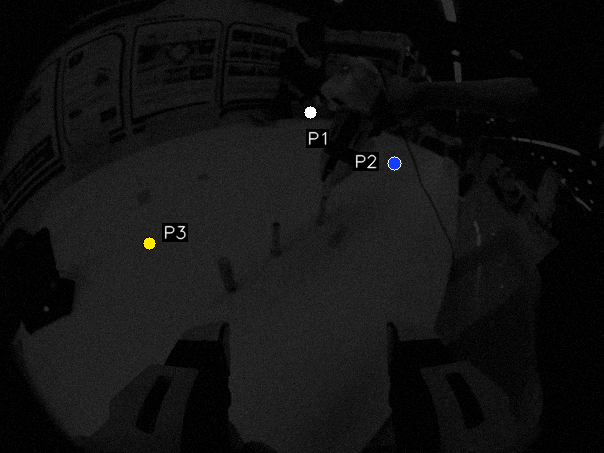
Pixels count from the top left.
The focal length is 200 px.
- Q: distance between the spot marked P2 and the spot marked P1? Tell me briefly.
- Just about 32 inches.
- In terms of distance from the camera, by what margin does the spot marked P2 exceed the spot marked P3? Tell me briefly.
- Looks like 20 inches.
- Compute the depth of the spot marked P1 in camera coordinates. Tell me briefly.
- Its depth is about 50 inches.
